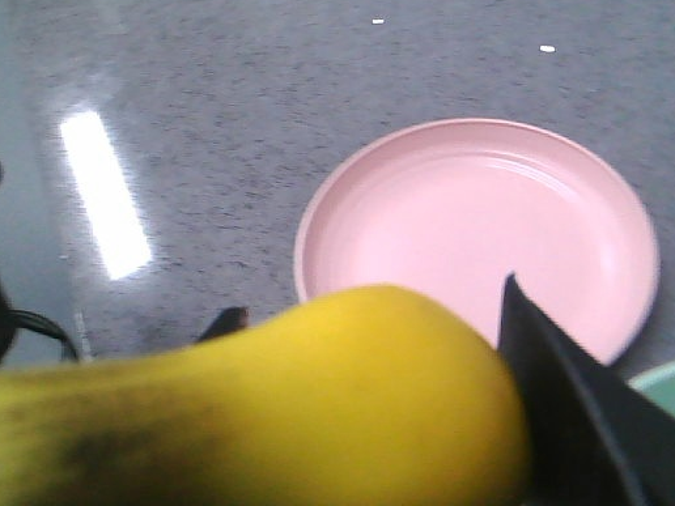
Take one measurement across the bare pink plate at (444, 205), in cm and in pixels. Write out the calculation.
Real size ≈ 19.2 cm
Edges: (318, 190), (658, 269)
Size in the image = √((658 - 318)² + (269 - 190)²) = 349 px
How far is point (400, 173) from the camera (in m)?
0.416
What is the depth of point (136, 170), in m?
0.457
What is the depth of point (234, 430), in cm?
6.4
